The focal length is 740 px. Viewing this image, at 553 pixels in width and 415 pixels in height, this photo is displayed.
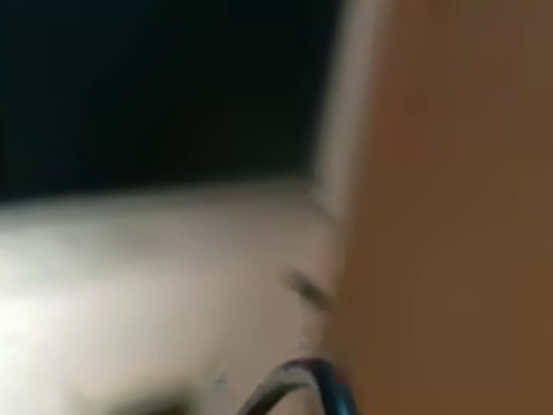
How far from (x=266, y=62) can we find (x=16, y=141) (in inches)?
8.09

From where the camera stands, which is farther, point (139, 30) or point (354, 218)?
point (354, 218)

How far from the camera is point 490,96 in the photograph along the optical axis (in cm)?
53.8

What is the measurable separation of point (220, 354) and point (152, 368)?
6.8 cm

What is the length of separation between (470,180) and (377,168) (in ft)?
0.336

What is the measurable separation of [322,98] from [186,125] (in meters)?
0.136

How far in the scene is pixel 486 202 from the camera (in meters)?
0.551

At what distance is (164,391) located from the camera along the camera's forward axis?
2.137ft

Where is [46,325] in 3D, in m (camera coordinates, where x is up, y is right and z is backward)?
(-0.087, -0.166, -0.557)

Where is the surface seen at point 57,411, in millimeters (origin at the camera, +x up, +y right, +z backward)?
(-163, -172, -595)

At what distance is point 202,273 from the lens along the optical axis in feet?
2.042

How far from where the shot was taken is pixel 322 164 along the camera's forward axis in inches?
27.48

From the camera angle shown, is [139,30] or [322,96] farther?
[322,96]

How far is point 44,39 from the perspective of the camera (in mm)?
517

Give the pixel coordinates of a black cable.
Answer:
(327, 402)

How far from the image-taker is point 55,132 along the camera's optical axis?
54.3 cm

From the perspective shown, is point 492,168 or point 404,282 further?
point 404,282

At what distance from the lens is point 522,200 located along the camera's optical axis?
524mm
